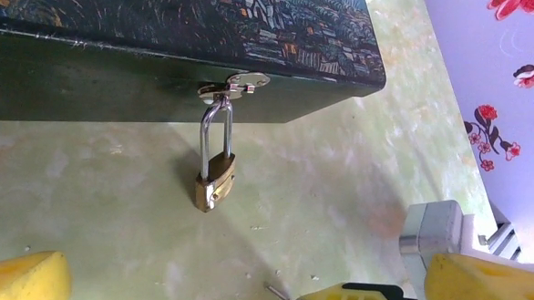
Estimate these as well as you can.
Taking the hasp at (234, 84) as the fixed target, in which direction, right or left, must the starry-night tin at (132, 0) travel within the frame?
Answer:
right
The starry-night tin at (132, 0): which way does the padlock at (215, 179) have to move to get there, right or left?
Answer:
left
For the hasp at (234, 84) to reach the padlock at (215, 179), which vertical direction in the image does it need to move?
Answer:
down
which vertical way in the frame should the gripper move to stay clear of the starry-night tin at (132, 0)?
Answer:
down
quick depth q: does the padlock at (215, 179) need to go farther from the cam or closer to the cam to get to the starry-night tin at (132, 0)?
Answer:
closer
